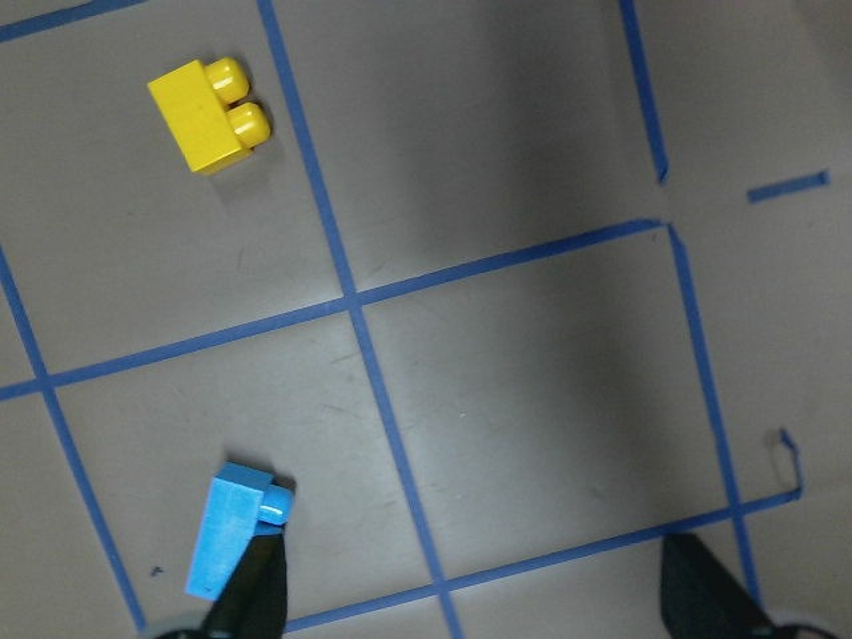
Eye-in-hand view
- horizontal and vertical gripper correction for the yellow block at (214, 133) (inches; count right and up as positive): (-6.1, 6.0)
- forward gap from the gripper tips along the gripper's pointing direction to the yellow block at (214, 133) (inches): 10.3
